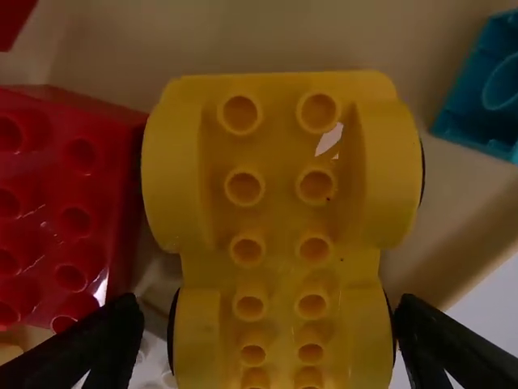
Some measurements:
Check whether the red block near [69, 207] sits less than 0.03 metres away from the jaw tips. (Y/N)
N
